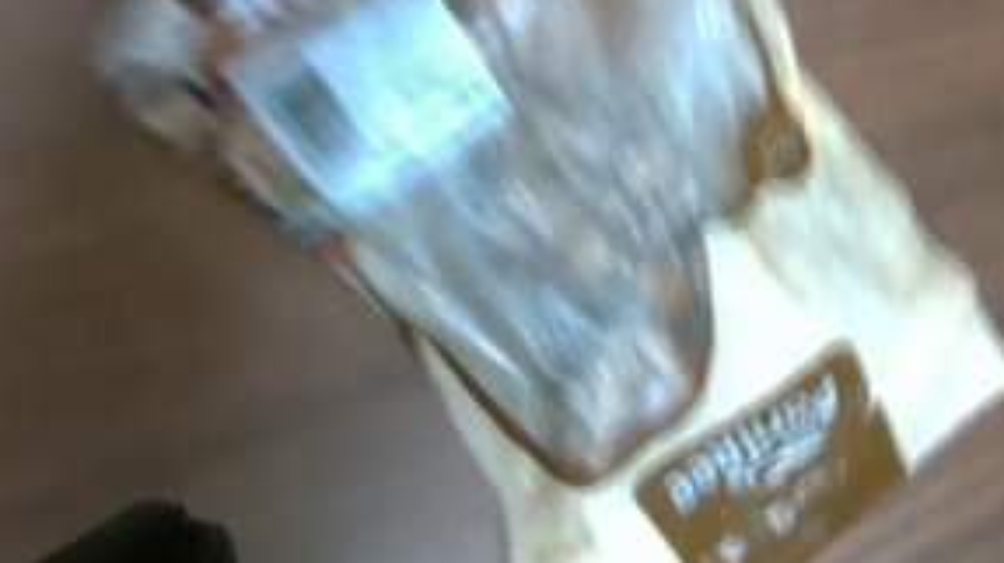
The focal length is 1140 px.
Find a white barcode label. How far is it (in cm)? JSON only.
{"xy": [376, 96], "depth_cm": 25.5}
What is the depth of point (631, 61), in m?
0.269
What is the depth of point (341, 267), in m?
0.278
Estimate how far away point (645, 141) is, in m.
0.274
